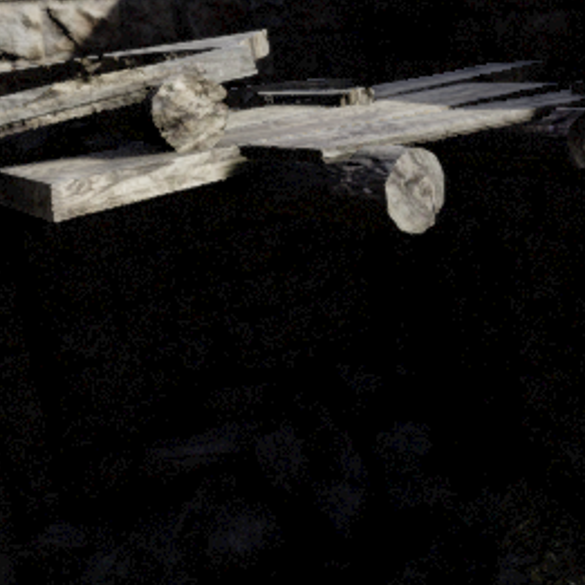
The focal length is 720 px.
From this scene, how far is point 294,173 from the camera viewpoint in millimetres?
2659

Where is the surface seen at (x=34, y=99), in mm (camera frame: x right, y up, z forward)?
(-855, 685, 2580)

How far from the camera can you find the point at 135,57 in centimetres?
360

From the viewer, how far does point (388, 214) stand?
233cm

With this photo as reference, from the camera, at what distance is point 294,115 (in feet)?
11.6

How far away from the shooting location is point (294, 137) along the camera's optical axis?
284 cm

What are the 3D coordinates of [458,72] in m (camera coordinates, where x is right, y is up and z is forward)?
(1.16, 1.54, 4.69)

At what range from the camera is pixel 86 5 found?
6445 millimetres

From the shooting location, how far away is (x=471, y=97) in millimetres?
3701

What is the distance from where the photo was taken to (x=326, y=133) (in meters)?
2.90

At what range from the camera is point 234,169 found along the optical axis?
9.21ft

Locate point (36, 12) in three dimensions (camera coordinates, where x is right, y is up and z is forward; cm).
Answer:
(-213, 245, 633)
